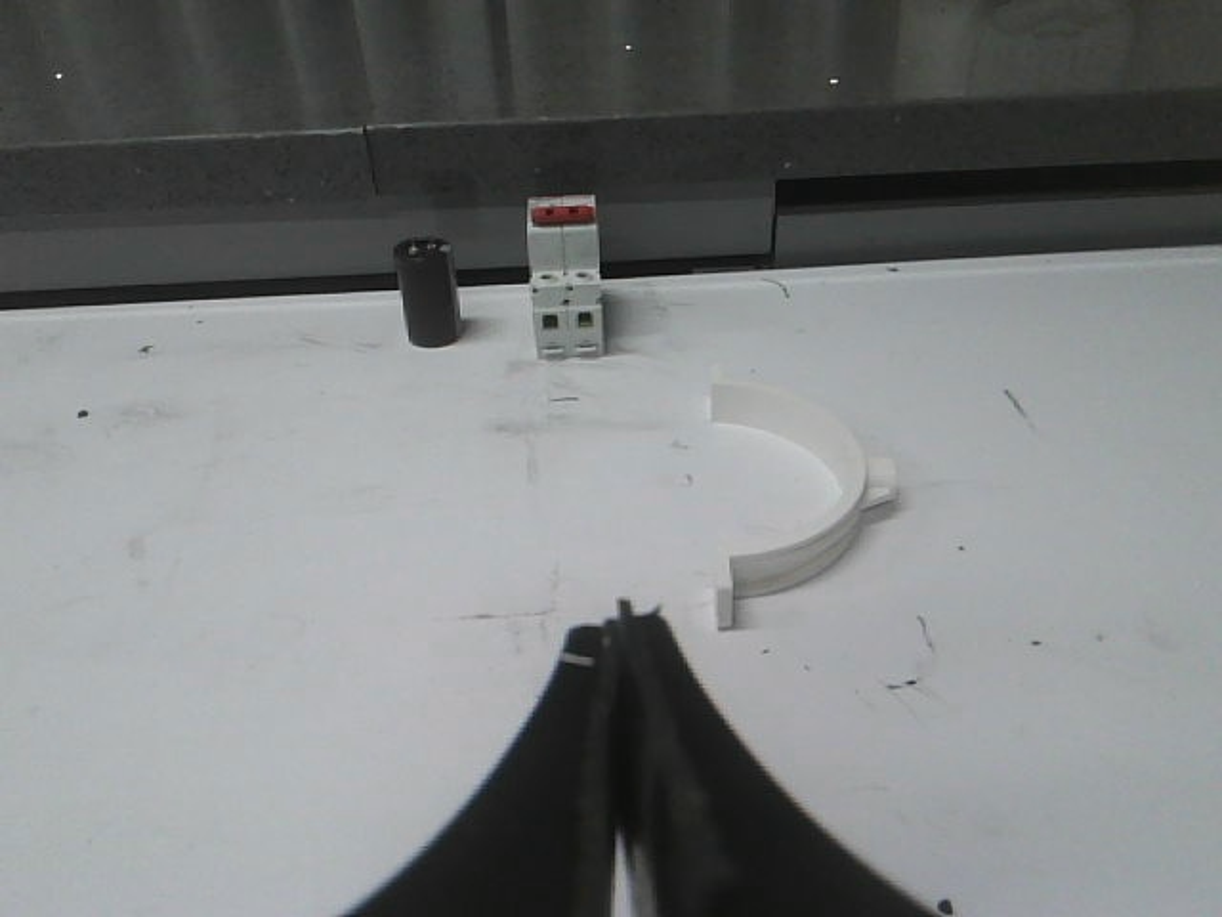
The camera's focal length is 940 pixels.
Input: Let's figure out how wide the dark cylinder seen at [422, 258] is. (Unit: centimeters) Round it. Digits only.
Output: 3
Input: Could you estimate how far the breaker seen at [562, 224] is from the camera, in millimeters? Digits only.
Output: 464
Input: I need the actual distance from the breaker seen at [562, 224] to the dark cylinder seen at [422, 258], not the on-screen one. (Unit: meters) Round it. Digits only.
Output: 0.07
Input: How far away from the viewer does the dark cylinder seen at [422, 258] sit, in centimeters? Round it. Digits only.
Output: 48
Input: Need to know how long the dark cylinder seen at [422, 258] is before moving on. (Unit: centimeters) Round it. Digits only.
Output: 6
